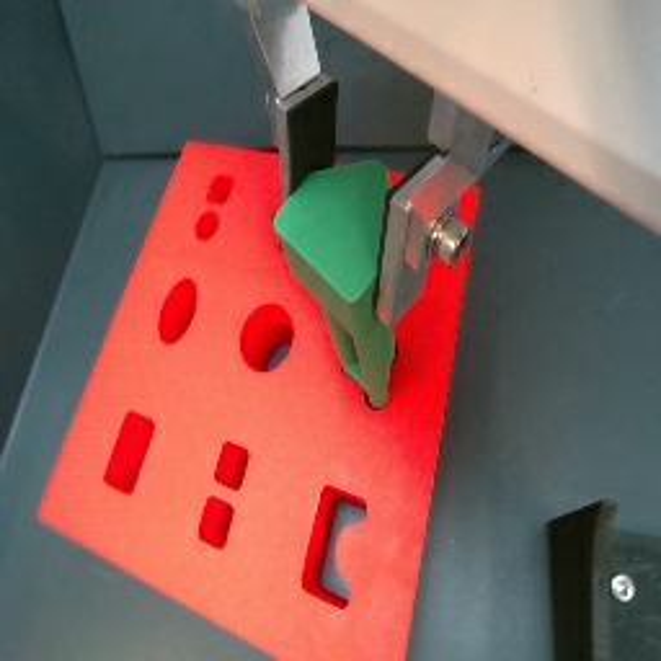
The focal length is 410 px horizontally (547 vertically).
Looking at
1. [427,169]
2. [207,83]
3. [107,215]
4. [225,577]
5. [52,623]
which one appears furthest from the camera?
[107,215]

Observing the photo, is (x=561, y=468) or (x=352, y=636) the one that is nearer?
(x=352, y=636)

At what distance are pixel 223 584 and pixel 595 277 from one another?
290 millimetres

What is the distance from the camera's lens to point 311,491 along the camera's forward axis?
0.755 ft

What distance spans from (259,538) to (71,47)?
1.286 feet

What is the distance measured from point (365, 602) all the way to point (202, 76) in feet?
1.146

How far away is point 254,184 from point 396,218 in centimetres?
21.6

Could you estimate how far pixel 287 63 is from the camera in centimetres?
12.4

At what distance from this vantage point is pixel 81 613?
0.934 ft

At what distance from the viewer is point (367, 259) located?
13.4cm

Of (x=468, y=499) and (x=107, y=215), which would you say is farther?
(x=107, y=215)

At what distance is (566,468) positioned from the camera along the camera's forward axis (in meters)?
0.253

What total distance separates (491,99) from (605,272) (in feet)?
0.897

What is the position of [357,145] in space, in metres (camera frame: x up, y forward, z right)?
(0.124, 0.355, 0.031)

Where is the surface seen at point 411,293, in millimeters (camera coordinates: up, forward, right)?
(10, 133, 29)

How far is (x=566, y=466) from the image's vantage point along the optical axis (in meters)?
0.253

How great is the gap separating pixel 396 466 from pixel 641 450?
0.158 m

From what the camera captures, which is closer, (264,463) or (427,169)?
(427,169)

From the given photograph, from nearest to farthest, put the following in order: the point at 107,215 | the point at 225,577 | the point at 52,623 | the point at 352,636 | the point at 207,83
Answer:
the point at 352,636, the point at 225,577, the point at 52,623, the point at 207,83, the point at 107,215

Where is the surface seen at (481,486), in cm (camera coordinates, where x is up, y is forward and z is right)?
(-7.4, 25.9, 10.2)

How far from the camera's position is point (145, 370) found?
276mm

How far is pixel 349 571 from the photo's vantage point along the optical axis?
0.213m

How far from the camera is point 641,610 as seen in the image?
219 millimetres
